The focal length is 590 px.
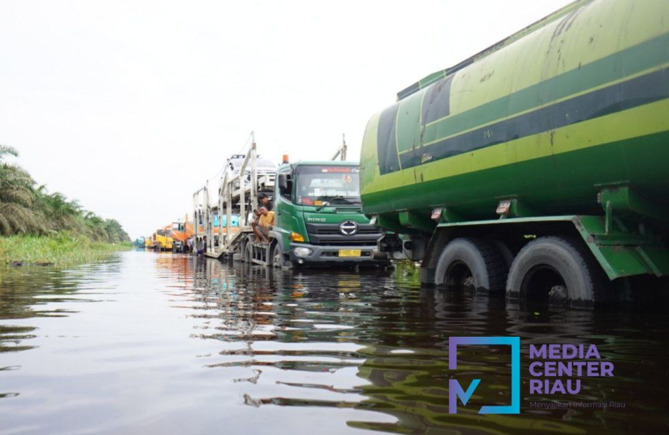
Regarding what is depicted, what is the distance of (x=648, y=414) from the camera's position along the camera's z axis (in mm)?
2428

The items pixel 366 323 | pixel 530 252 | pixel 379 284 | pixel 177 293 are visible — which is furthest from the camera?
pixel 379 284

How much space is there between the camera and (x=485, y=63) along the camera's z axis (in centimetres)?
730

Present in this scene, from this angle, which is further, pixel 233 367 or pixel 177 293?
pixel 177 293

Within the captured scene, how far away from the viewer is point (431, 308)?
6203 mm

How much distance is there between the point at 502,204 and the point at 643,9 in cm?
264

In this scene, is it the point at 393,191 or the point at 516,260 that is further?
the point at 393,191

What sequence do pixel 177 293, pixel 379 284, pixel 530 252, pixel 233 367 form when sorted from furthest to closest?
pixel 379 284, pixel 177 293, pixel 530 252, pixel 233 367

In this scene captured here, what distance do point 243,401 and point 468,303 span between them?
445 cm

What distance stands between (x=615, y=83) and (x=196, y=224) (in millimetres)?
27429

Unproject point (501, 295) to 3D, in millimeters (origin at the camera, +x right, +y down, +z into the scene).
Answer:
(2113, 991, 7465)

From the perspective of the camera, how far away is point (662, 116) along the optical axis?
4750 mm

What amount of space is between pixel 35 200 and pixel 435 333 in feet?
104

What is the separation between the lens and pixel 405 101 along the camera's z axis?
9078 mm

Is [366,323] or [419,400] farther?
[366,323]

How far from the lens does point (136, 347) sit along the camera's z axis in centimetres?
403

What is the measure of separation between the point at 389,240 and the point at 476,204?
11.4 feet

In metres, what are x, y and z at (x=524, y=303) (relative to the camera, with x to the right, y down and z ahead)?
(2.05, 0.93, 6.38)

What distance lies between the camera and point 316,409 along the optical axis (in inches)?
98.7

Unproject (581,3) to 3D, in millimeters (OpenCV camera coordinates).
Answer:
(2576, -2244, 6160)

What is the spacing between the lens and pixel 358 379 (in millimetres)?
3035

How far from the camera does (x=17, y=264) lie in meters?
16.0

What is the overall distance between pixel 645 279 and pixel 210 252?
69.0 ft
